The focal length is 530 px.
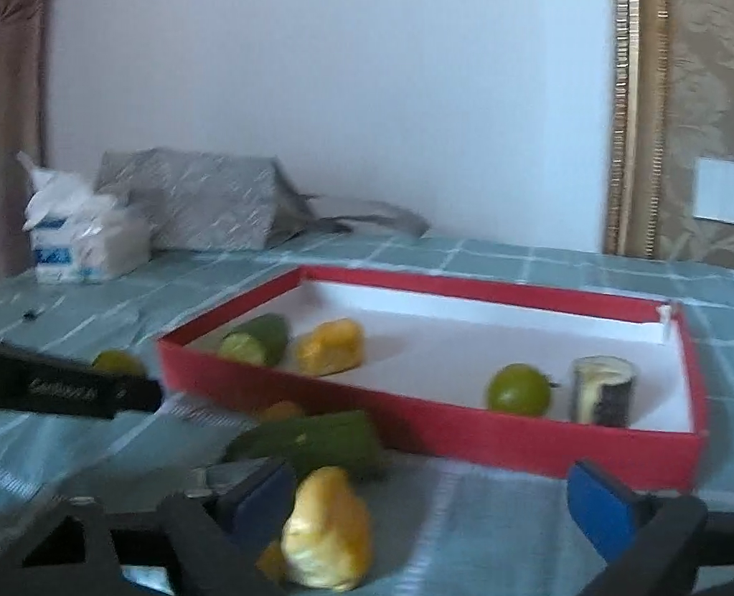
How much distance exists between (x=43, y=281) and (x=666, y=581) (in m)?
0.717

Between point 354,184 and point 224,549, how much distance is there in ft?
2.905

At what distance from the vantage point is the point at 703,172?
0.642 metres

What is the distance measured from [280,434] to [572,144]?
72.5 cm

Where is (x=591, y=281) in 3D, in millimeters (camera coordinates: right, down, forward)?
(240, -20, 542)

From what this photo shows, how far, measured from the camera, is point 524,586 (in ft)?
0.573

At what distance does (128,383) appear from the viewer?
0.210 meters

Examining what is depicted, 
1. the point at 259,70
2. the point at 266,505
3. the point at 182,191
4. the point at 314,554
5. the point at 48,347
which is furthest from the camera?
the point at 259,70

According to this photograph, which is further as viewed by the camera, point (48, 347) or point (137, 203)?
point (137, 203)

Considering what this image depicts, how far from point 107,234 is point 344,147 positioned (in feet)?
1.530

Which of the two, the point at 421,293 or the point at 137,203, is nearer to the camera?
the point at 421,293

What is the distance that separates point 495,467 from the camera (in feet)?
0.813

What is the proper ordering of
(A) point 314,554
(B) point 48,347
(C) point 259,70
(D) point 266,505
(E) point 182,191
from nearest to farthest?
(D) point 266,505 → (A) point 314,554 → (B) point 48,347 → (E) point 182,191 → (C) point 259,70

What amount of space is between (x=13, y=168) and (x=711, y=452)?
1398 mm

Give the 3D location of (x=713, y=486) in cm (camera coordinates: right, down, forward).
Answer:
(17.0, 9.2, 21.3)

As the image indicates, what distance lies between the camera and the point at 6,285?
0.598 meters

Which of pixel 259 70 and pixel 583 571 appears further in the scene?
pixel 259 70

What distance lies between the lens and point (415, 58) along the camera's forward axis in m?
0.829

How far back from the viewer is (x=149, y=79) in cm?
100.7

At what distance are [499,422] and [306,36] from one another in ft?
2.778

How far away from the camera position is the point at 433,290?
0.439 metres

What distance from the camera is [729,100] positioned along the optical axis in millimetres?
600

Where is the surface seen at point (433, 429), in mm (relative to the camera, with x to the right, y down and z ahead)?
(32, 63, 251)
